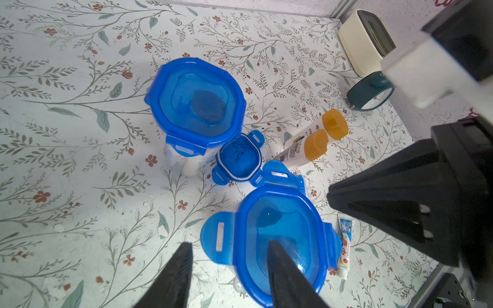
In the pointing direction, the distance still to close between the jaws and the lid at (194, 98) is 4.0 inches.
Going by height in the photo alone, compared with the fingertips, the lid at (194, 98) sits higher.
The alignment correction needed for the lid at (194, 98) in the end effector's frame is 1.5 inches to the left and 2.3 inches up.
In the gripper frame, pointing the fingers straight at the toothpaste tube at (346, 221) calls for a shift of 8.3 inches to the right and 6.6 inches down.
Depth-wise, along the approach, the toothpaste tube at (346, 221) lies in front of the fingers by 6.7 inches.
